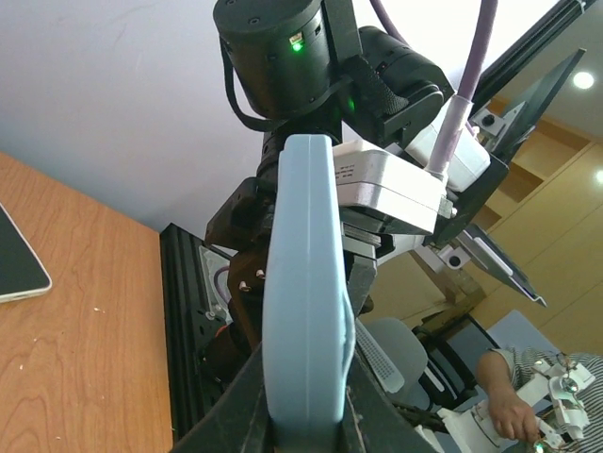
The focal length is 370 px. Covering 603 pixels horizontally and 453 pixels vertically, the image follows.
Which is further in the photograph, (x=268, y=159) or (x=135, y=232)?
(x=135, y=232)

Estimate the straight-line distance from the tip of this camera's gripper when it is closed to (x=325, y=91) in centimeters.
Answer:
17.5

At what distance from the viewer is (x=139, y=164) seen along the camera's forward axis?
62.5cm

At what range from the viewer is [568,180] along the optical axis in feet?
10.843

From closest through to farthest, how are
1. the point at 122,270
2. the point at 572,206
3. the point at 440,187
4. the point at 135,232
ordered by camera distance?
the point at 440,187 < the point at 122,270 < the point at 135,232 < the point at 572,206

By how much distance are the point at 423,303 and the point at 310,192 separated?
3.415 m

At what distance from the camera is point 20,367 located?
1.050ft

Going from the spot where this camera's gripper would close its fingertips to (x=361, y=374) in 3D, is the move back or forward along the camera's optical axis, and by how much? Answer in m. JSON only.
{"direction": "back", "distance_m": 0.024}

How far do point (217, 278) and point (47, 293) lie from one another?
308mm

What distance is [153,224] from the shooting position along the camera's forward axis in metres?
0.696

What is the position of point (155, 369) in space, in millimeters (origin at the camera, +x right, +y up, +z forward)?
(-168, -167, 432)

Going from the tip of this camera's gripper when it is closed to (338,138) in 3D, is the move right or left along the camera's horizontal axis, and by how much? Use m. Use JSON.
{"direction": "right", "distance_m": 0.027}

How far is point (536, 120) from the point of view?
1.976ft

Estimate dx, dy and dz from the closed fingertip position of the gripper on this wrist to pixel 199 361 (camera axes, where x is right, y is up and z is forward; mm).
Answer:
(-129, -137, 377)

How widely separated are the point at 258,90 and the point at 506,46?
72.8 cm

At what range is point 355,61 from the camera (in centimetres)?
23.0

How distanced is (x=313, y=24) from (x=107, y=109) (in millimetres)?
484

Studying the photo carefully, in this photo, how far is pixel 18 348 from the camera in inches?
13.02

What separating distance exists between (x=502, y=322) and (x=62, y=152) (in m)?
3.334

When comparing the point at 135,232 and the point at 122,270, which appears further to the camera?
the point at 135,232

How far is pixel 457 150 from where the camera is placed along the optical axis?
0.385m

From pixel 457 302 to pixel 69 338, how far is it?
130.67 inches

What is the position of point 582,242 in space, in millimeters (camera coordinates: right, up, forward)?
(2365, -120, 3031)

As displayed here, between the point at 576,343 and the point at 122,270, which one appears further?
the point at 576,343

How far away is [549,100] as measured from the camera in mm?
606

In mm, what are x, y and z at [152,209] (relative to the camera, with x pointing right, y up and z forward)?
(-270, 33, 679)

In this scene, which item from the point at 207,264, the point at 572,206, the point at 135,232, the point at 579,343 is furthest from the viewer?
the point at 572,206
